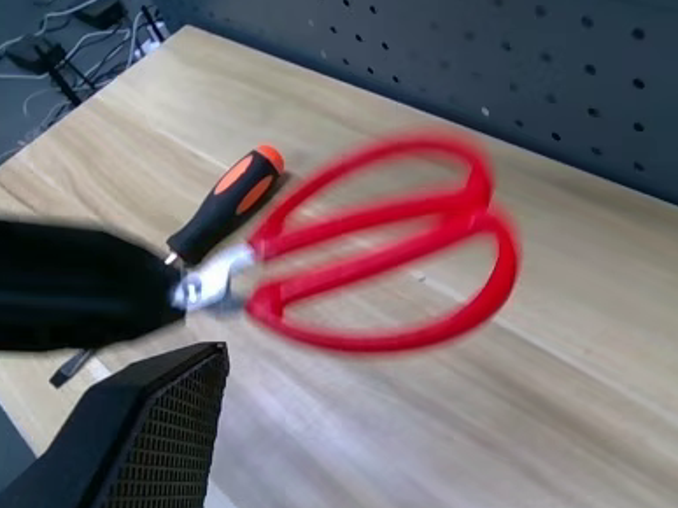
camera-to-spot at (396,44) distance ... 44.9 centimetres
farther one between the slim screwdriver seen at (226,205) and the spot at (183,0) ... the spot at (183,0)
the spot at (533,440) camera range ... 29.4 centimetres
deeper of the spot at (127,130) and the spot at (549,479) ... the spot at (127,130)
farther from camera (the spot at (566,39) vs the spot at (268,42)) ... the spot at (268,42)
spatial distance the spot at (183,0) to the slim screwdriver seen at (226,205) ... 29.6 centimetres
